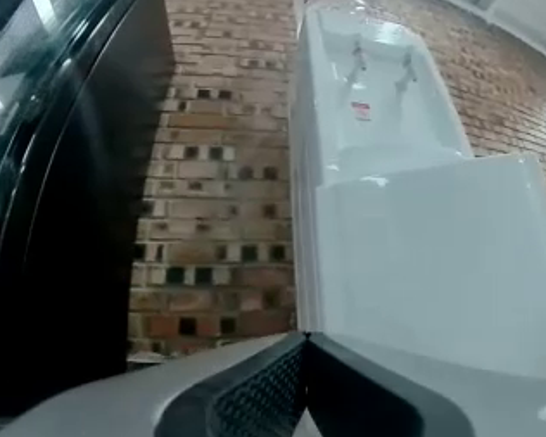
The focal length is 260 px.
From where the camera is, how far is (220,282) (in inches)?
25.73

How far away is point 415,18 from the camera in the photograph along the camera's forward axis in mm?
1241

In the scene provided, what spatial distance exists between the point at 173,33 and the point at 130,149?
0.685 metres

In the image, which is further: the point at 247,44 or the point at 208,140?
the point at 247,44

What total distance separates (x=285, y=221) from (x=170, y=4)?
3.793ft

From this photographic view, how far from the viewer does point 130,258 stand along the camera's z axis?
0.608 m

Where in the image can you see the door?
(441, 261)

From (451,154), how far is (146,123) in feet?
2.309

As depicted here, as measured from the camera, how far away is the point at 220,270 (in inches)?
26.07

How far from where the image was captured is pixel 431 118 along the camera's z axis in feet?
1.392

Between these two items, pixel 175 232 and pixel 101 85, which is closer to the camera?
pixel 101 85

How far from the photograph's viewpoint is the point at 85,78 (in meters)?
0.355

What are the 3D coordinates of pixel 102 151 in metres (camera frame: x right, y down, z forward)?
(-0.324, -0.124, 0.451)

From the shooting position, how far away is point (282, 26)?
1.002 metres

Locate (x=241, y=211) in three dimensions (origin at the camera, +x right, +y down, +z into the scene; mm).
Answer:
(-88, -19, 719)

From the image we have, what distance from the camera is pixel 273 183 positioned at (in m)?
0.756

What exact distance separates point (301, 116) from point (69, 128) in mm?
401

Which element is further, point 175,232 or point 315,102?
point 175,232
